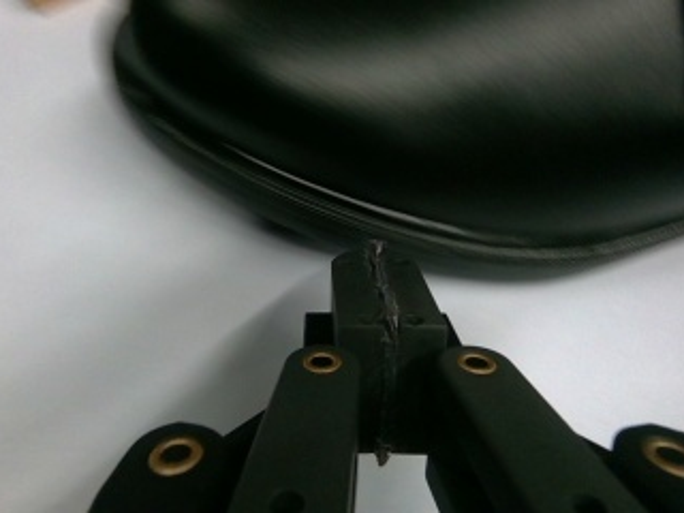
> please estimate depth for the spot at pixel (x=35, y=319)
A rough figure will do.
~0.12 metres
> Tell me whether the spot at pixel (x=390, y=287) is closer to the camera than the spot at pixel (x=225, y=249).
yes
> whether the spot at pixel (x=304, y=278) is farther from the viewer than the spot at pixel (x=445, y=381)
yes
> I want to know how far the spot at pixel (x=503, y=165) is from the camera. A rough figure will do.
~0.13 metres
